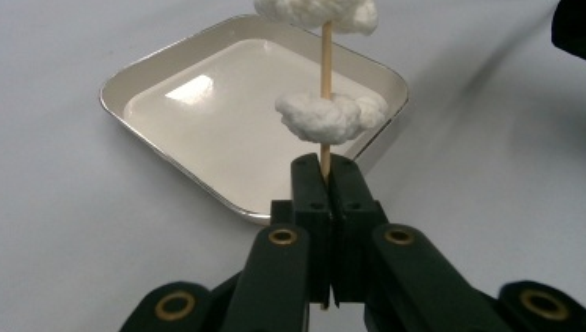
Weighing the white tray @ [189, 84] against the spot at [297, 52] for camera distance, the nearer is the white tray @ [189, 84].
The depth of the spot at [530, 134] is 22.9 cm.
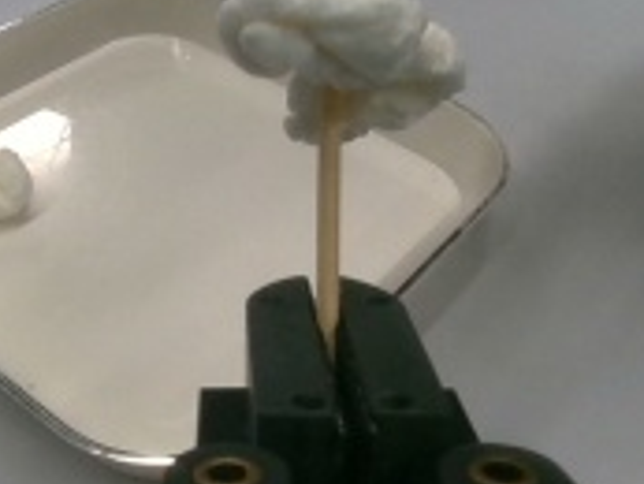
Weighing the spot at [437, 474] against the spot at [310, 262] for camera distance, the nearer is the spot at [437, 474].
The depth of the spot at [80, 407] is 16.9 cm.
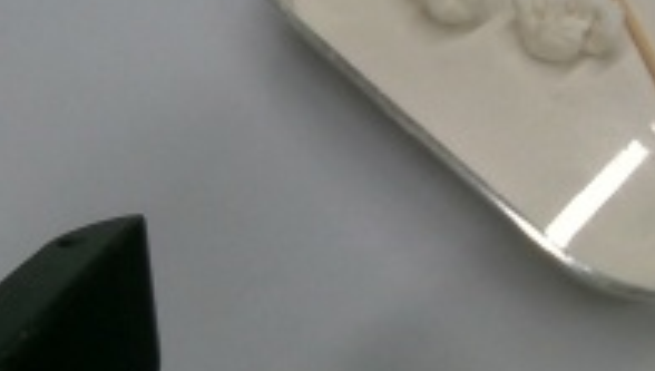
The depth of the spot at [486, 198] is 15.2 cm.
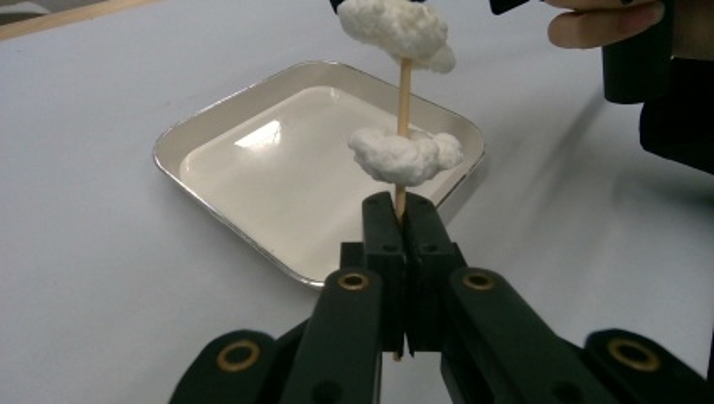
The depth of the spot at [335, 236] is 18.5 cm.
